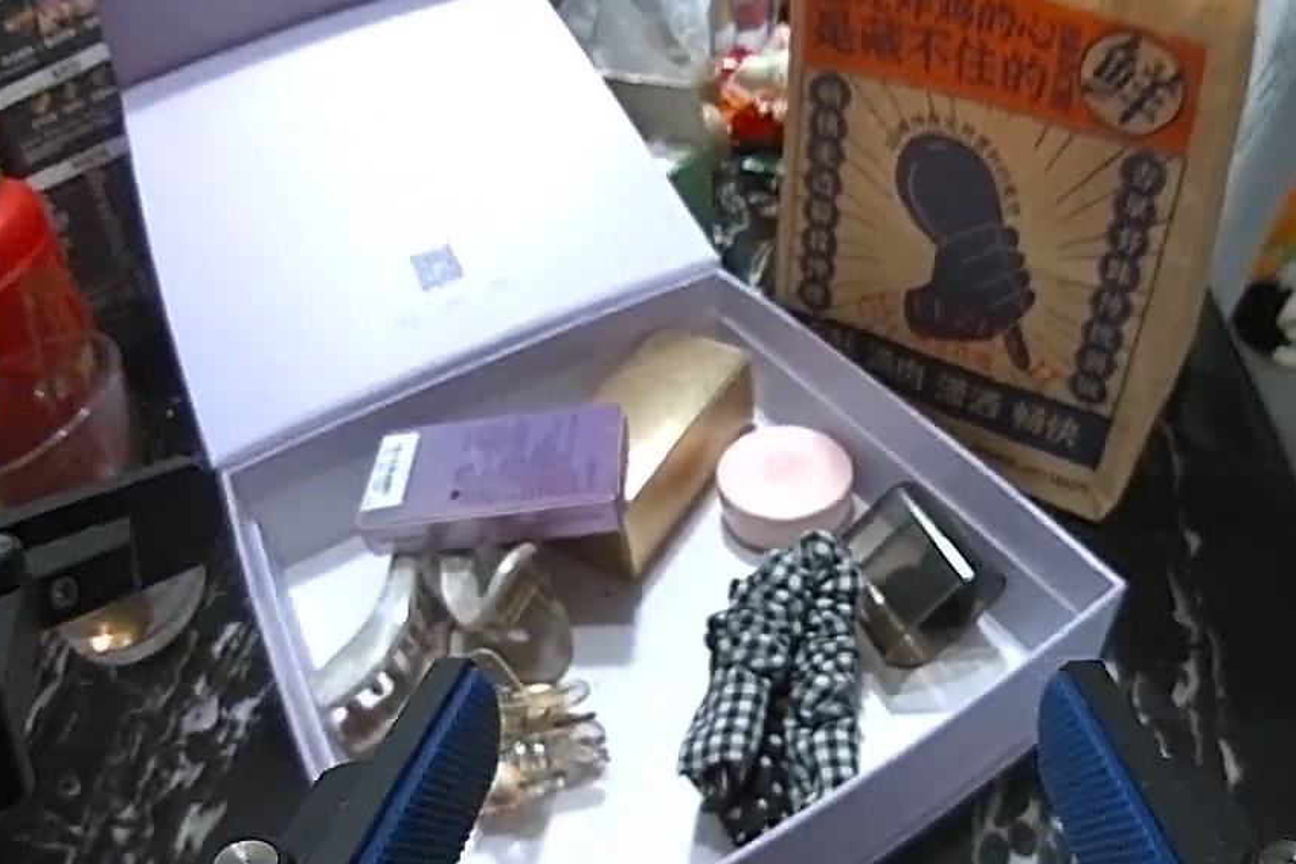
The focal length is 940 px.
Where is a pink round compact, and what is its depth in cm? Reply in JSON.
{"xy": [784, 482], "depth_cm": 33.8}
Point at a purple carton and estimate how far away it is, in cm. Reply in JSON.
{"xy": [546, 474], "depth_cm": 29.6}
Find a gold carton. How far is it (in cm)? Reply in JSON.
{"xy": [682, 392], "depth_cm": 35.4}
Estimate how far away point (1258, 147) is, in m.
0.51
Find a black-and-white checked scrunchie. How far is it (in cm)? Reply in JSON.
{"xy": [767, 744], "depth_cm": 25.1}
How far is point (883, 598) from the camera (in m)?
0.29
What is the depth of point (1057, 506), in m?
0.35
